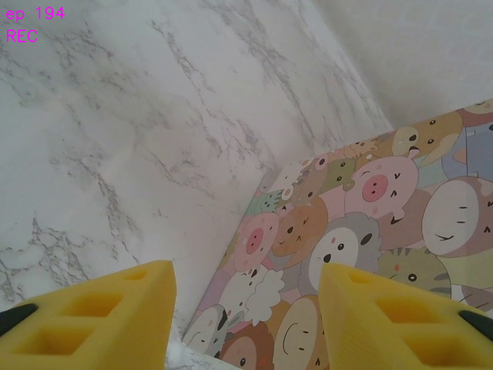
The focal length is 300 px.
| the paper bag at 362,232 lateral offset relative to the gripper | Right: 7.8cm |
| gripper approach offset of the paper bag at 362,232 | 9.8cm |
